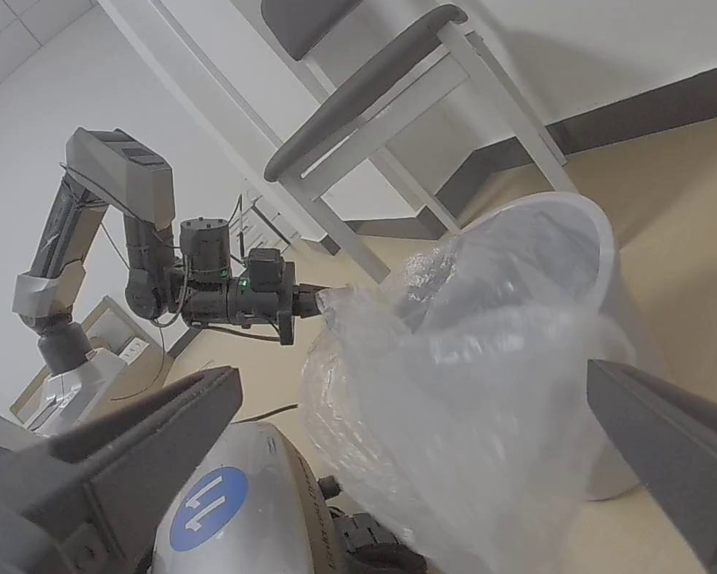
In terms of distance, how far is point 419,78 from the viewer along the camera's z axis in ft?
1.451

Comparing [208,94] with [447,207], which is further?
[208,94]

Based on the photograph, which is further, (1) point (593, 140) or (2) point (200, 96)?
(2) point (200, 96)

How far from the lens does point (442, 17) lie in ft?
1.207

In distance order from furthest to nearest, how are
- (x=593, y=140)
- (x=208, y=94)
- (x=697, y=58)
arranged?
(x=208, y=94) > (x=593, y=140) > (x=697, y=58)

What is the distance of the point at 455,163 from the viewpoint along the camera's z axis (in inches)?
41.37

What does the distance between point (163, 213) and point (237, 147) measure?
122.2 centimetres

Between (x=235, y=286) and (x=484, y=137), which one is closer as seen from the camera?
(x=235, y=286)

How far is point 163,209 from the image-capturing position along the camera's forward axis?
42.0 cm

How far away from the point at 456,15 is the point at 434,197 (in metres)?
0.611

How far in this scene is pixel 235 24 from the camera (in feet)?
2.840

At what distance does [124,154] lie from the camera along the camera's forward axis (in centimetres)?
39.1

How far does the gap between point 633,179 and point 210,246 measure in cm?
69.1

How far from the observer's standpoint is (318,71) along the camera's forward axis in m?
0.794

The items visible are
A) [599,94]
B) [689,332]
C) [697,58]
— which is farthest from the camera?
[599,94]

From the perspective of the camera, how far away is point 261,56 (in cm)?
90.7

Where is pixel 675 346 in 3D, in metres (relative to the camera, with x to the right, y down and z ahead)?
(0.351, 0.090, 0.349)

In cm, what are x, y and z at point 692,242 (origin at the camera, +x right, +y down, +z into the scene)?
(44.7, -3.2, 39.2)

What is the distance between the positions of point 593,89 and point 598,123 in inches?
3.35

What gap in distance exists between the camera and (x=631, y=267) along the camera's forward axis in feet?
1.513

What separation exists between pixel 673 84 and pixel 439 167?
66.5 cm

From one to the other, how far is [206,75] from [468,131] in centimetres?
114.0

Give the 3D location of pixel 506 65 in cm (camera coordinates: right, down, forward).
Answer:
(33.1, -48.6, 69.8)
